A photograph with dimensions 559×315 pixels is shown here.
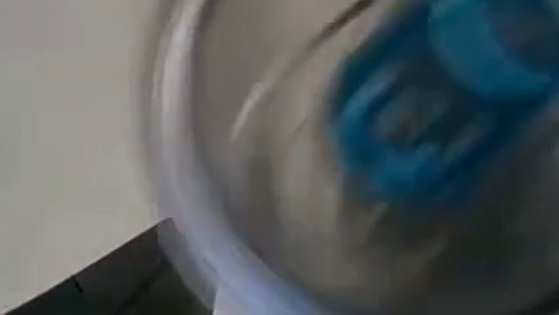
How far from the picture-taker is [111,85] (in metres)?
0.205

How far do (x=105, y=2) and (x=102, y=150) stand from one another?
5.0cm

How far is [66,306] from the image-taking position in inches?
2.77

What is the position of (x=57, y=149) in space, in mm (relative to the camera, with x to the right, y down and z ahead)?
(-76, -3, 214)

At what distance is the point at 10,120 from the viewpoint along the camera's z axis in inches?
8.43

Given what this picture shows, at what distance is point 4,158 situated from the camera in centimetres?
21.8

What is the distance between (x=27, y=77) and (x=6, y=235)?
0.058 m

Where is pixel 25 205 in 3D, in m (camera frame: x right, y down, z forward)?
(-0.089, 0.016, 0.221)

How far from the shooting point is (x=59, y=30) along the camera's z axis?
204mm

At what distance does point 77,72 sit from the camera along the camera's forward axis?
0.206m

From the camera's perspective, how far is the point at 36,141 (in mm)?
214

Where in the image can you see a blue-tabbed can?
[438, 90]

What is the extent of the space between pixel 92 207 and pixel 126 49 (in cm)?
5.6

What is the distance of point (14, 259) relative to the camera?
8.92 inches
